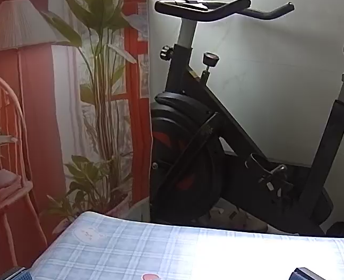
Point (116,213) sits 1.3 m from the camera.
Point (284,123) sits 1.5 m from the camera.
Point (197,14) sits 1.1 m from the camera.
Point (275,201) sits 1.2 m from the camera.
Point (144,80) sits 1.3 m from the camera.
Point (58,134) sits 1.0 m from the camera.
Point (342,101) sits 1.1 m from the camera.
